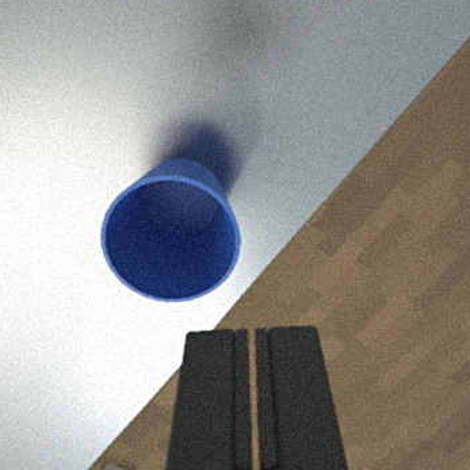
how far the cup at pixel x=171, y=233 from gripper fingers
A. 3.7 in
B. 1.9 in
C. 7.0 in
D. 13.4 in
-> D.
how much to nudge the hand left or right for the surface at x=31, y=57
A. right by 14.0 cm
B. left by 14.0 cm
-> B.
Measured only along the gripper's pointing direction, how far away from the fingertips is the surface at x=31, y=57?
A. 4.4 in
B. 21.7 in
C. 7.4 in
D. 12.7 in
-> D.
